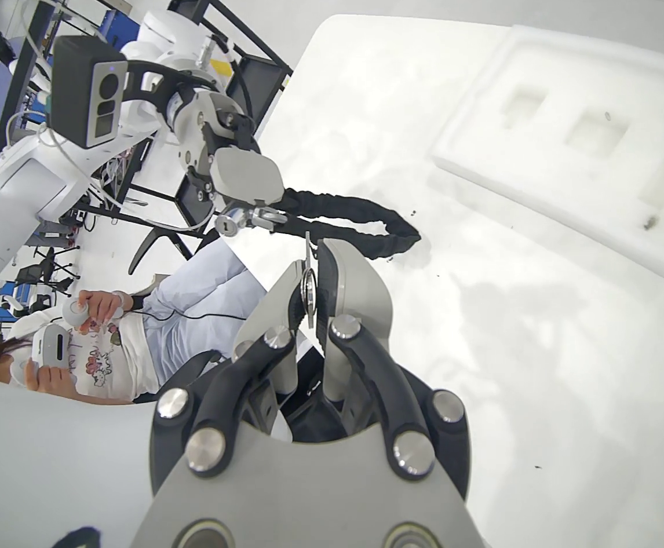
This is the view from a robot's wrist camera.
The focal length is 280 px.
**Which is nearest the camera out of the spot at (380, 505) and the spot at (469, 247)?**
The spot at (380, 505).

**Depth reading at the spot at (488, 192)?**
Roughly 0.382 metres.

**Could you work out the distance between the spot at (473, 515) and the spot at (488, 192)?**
Roughly 0.426 metres.

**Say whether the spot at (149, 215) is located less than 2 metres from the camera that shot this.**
No.

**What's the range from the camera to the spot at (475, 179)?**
Roughly 0.371 metres.

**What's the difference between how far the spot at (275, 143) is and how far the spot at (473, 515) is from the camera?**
Roughly 0.285 metres.

